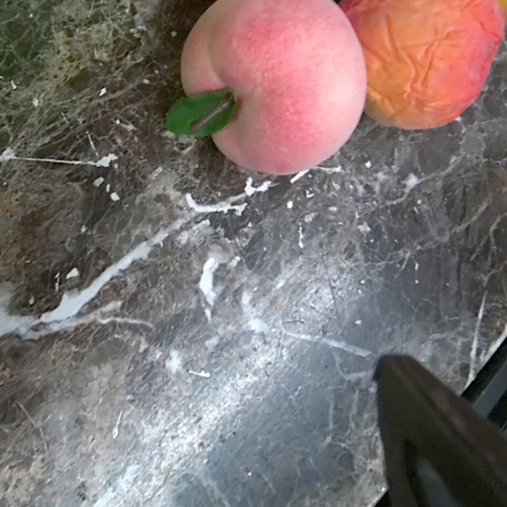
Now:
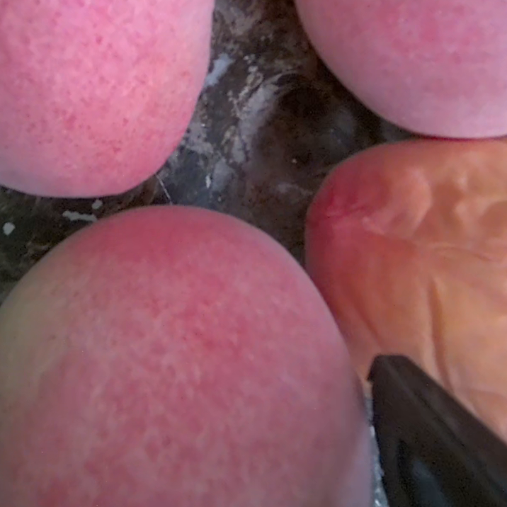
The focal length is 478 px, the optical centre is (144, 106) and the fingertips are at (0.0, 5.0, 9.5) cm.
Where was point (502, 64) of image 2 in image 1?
out of view
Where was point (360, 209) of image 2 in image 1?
[354, 4]
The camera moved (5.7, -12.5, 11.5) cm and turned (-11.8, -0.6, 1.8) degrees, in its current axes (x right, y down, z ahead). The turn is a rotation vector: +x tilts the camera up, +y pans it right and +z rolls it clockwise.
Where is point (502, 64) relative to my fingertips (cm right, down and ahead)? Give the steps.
Match in image 1: out of view, so can't triangulate
Depth by eye ≈ 9.1 cm
Right of the camera = (x − centre x) × depth / focal length = (502 − 144) × 9.1 / 478 = 6.8 cm
Down from the camera = (y − centre y) × depth / focal length = (64 − 106) × 9.1 / 478 = -0.8 cm
From the fingertips = (right, down, depth) − fingertips = (6.8, -0.8, 9.1) − (0.0, 5.0, 9.5) = (6.8, -5.8, -0.4) cm
Between the fingers? no
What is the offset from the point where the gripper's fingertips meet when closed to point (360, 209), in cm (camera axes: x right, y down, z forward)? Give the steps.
Match in image 1: (354, 4)
Lens distortion: small
Without the rotation = (354, 4) rotated by (11.8, 0.6, -1.8) degrees = (370, -113)
Shift in y = -113 − 209 = -322 px
Pixels from centre = -113 − 106 = -219 px
Depth = (focal length × move down − pixels from centre × move ahead) / shift = (478 × (-12.5) − (-219) × 11.5) / (-322) = (-5975 − (-2518.5)) / (-322) = -3456.5 / (-322) = 10.7 cm
Right of the camera = (x − centre x) × depth / focal length = (360 − 144) × 10.7 / 478 = 4.8 cm
Down from the camera = (y − centre y) × depth / focal length = (209 − 106) × 10.7 / 478 = 2.3 cm
From the fingertips = (right, down, depth) − fingertips = (4.8, 2.3, 10.7) − (0.0, 5.0, 9.5) = (4.8, -2.7, 1.2) cm
Between the fingers? no
